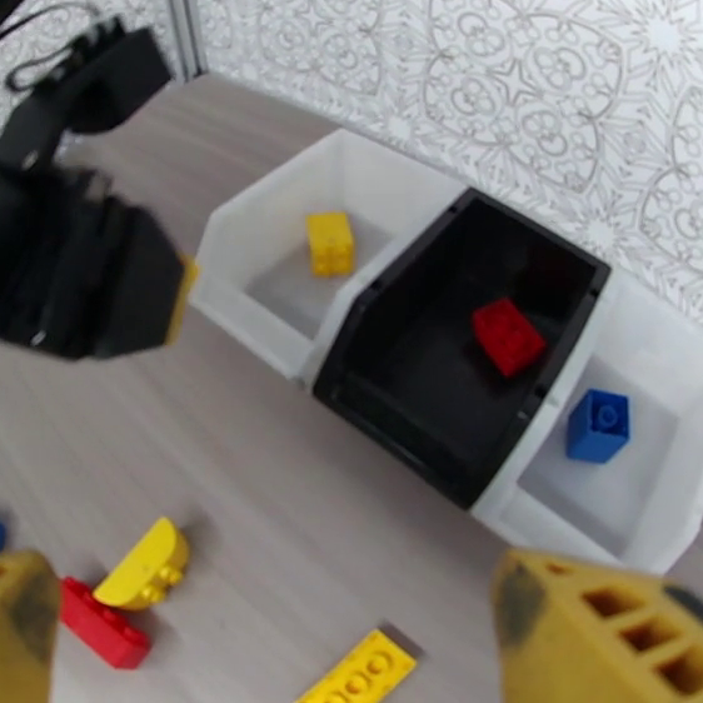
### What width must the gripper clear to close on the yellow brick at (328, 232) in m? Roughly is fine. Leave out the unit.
0.03

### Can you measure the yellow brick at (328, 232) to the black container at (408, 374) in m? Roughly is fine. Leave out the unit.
0.13

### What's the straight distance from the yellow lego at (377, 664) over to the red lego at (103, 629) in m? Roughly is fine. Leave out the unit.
0.15

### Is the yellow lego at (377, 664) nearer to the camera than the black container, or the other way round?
yellow lego

